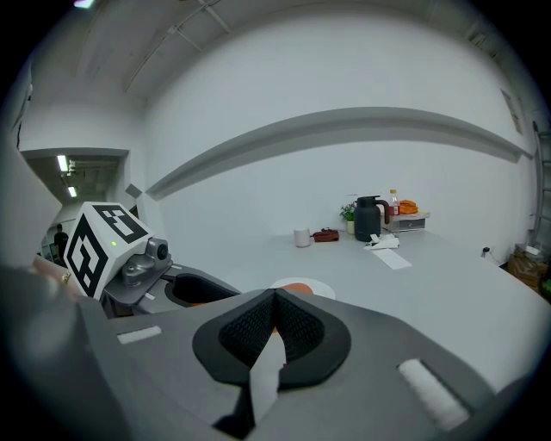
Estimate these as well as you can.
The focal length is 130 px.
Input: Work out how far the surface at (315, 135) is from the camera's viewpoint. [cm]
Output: 73.4 centimetres
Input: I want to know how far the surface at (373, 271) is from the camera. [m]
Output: 0.330 metres
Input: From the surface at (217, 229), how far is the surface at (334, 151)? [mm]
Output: 1113 millimetres
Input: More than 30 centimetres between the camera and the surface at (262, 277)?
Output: yes
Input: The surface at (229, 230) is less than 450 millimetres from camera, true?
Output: no
